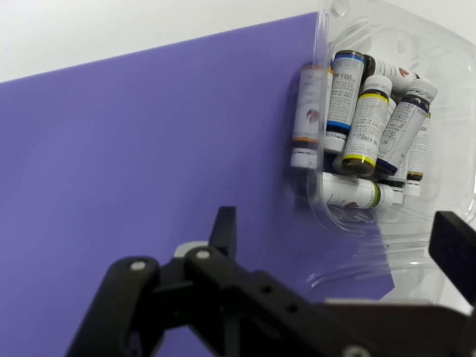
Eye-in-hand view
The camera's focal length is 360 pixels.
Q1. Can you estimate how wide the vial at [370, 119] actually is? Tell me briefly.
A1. Best guess: 2.4 cm.

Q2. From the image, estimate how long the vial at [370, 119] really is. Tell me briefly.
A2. Somewhere around 8.1 cm.

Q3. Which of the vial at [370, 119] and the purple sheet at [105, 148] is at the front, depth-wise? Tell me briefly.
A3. The purple sheet, I think.

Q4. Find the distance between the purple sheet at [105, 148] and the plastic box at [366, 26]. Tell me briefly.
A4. Just about 23.4 cm.

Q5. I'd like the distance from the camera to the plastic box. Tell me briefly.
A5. About 31.2 cm.

